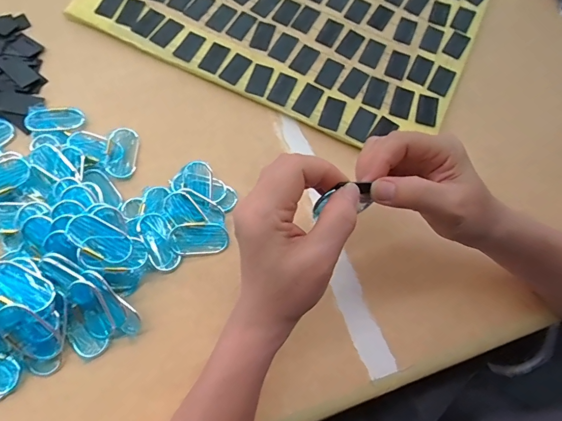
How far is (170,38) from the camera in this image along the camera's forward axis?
1.536ft

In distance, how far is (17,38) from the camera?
1.486 feet

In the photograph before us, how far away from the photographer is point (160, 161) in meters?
0.417

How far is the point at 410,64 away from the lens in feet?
1.606

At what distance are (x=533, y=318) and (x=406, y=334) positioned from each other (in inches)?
5.07

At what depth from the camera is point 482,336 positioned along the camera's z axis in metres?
0.379

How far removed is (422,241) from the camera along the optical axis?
15.97 inches

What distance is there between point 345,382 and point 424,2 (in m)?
0.503

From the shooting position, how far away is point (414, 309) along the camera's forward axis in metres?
0.385

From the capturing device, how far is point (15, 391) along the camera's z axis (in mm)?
318

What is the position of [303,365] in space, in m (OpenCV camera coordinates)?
(0.020, 0.139, 0.344)

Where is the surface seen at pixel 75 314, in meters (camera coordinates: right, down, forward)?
(-0.183, 0.092, 0.335)

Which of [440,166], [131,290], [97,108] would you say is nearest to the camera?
[440,166]

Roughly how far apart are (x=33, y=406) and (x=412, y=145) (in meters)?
0.374

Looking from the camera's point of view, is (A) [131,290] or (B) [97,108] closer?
(A) [131,290]

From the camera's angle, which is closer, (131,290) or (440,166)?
(440,166)

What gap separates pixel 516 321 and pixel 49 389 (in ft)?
1.431

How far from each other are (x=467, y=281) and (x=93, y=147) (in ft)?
1.360

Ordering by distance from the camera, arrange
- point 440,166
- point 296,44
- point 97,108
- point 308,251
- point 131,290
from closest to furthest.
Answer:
point 308,251
point 440,166
point 131,290
point 97,108
point 296,44

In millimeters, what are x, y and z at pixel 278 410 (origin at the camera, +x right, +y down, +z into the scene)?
(-2, 171, 326)

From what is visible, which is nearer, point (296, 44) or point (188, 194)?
point (188, 194)

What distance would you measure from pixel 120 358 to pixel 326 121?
323 millimetres

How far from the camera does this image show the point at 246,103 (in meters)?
0.448
